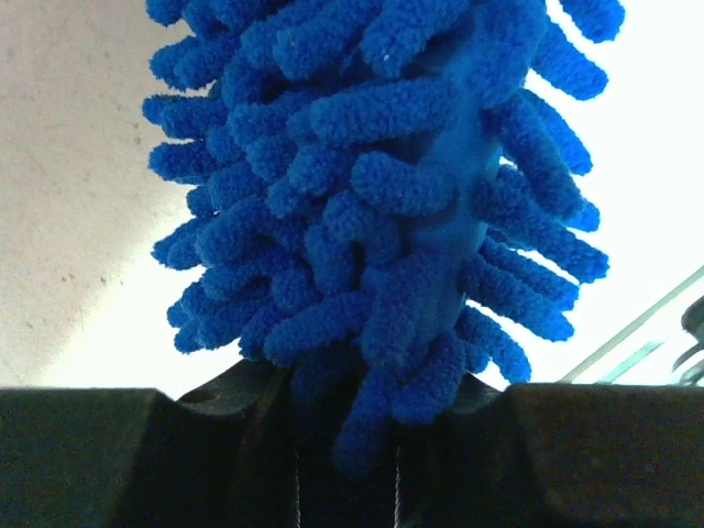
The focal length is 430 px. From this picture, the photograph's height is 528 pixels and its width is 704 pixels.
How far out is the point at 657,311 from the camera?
21.6 cm

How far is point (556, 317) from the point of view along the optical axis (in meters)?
0.082

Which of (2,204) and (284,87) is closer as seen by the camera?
(284,87)

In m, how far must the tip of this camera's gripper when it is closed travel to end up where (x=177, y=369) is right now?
0.135

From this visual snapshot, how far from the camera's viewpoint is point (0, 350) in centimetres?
23.6

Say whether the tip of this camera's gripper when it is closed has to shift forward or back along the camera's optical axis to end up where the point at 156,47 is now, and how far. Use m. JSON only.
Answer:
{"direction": "forward", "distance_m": 0.027}

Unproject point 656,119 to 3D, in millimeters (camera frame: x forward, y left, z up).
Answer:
(181, -129, 61)

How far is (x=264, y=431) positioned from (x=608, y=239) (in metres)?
0.196

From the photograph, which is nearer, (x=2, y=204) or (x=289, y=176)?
(x=289, y=176)

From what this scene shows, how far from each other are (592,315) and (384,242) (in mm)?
185

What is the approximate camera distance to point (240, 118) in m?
0.081

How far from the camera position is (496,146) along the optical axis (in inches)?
3.13

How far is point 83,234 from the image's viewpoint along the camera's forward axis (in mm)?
209

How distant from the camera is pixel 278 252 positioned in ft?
0.289

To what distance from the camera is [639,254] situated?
20.5 cm

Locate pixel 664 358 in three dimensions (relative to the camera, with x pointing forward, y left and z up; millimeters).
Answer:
(226, -165, -50)

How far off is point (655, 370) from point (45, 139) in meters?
0.322

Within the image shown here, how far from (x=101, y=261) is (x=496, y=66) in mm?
209

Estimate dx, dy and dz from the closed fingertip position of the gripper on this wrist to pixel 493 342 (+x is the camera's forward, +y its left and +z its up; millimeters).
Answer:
(-57, -32, 1)

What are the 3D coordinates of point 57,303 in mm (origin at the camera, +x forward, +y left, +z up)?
(224, 154, -21)

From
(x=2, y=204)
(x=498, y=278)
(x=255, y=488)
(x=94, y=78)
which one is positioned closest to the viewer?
(x=255, y=488)

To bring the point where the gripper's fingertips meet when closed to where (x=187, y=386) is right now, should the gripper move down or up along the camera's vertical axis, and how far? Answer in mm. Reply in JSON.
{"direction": "down", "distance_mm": 51}

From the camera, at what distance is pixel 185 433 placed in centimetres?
4.2

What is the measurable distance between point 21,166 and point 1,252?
48 millimetres

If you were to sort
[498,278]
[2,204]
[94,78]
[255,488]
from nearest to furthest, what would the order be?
[255,488]
[498,278]
[94,78]
[2,204]
